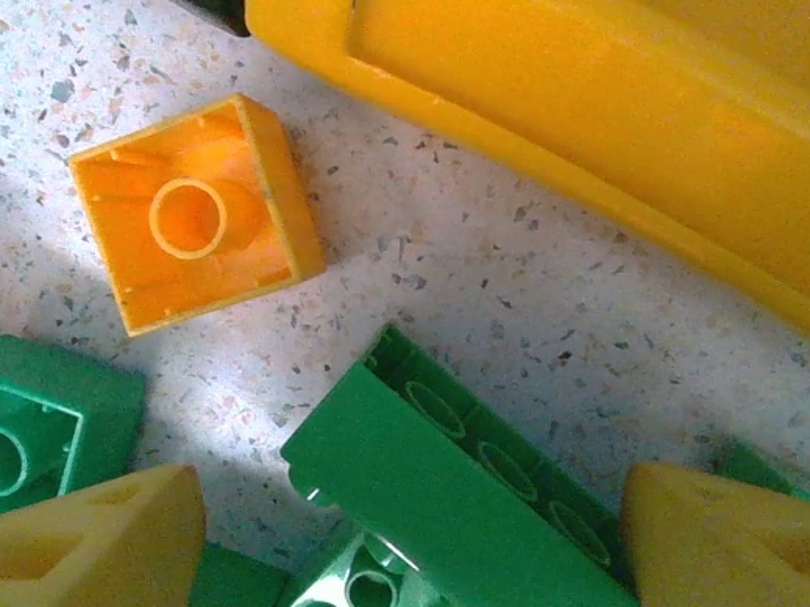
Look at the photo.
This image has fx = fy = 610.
Would moving the gripper rightward in the image take it from the long green brick seen at (461, 498) toward the upturned yellow brick seen at (197, 216)?
No.

If image x increased to the left instead, would the x of the upturned yellow brick seen at (197, 216) minus the x of the long green brick seen at (461, 498) be negative or positive?
Positive.

